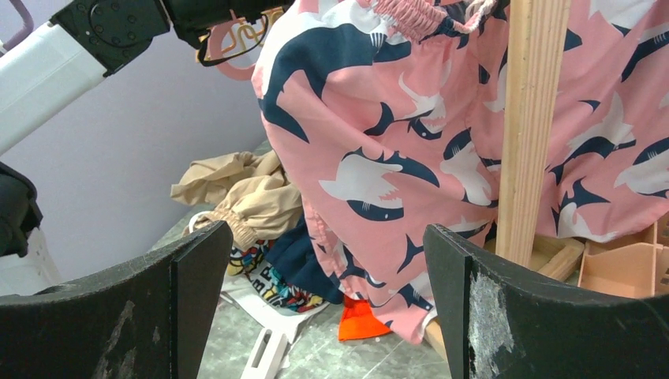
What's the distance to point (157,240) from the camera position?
It's 863 mm away.
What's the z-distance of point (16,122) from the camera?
It's about 305 mm away.
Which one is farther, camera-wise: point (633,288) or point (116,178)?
It's point (116,178).
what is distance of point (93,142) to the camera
It's about 722 mm away.
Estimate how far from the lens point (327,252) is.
Close to 452 mm.
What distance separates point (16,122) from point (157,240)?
About 615 mm apart.
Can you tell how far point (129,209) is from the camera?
Around 800 mm.
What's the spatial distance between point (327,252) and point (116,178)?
It's about 593 mm.
